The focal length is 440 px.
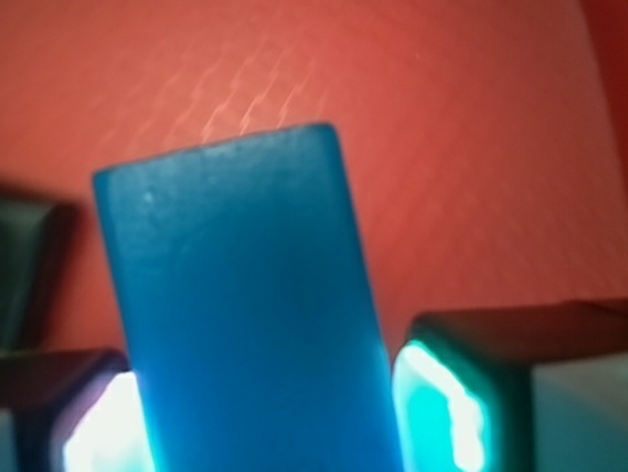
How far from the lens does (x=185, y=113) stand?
12.9cm

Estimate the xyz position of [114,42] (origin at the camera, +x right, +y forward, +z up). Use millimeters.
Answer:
(-60, 125, 58)

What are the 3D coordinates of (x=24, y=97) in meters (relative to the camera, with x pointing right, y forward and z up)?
(-0.088, 0.123, 0.042)

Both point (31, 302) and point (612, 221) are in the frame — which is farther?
point (612, 221)

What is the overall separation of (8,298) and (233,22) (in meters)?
0.100

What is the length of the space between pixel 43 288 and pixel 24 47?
0.074 metres

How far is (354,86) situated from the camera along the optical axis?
134 millimetres

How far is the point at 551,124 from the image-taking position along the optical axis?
14.1 cm

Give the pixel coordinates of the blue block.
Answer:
(253, 338)

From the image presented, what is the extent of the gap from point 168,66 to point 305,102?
4.3 cm

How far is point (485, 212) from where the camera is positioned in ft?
0.462

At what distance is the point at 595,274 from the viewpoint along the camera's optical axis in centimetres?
14.6

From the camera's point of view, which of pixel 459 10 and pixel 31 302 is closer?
pixel 31 302

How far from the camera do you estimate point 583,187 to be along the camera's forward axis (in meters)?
0.144

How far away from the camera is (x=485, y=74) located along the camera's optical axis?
0.138 metres

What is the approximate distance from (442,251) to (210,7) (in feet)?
0.337

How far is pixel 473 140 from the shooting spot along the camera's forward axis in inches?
5.47
